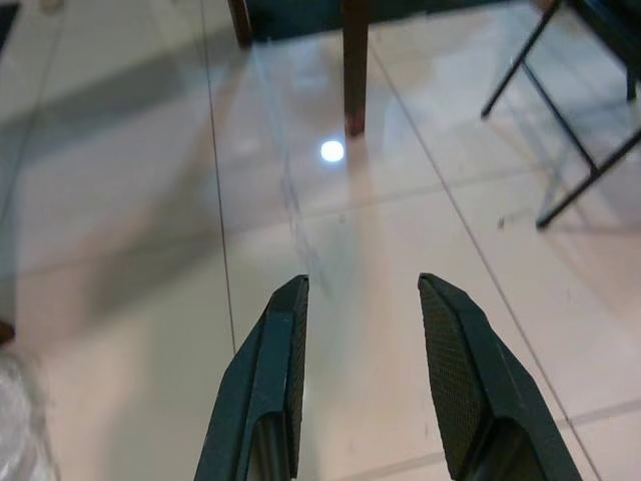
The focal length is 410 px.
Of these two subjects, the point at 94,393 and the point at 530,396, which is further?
the point at 94,393

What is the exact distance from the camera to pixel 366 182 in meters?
1.004

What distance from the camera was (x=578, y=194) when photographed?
0.808 meters

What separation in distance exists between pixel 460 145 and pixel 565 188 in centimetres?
26.9

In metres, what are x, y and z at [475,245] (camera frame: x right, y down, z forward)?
(0.338, 0.018, 0.886)

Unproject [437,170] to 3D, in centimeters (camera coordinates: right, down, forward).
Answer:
(29.0, -16.5, 101.1)

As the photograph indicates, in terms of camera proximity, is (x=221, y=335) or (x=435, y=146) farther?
(x=435, y=146)

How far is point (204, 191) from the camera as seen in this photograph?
1013mm

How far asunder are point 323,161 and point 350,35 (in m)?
0.306

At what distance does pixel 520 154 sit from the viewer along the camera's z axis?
1.026m

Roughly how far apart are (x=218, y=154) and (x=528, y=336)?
848mm

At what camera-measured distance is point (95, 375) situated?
783mm

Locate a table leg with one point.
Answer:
[355,60]

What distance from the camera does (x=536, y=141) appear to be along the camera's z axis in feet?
3.436

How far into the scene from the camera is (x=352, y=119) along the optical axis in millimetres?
1055

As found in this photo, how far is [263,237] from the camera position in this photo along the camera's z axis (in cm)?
92.8

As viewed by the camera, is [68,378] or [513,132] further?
[513,132]

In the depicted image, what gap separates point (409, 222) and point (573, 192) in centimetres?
33.3
